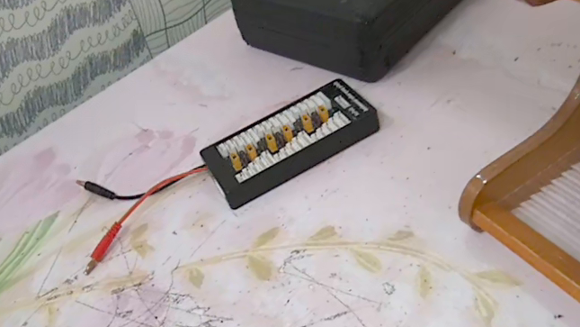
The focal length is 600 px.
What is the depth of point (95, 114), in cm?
63.7
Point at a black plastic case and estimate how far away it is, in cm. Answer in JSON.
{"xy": [329, 8], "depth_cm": 53.7}
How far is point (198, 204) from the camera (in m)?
0.504
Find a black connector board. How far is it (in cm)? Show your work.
Position in the image: (329, 121)
Edge pixels: (217, 180), (365, 100)
Size in pixels = sqrt((365 - 217)^2 + (180 - 100)^2) = 168 px
Physical size: about 13.9 cm
Depth = focal length * physical size / size in pixels = 600 * 13.9 / 168 = 49.6 cm
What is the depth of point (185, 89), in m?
0.628
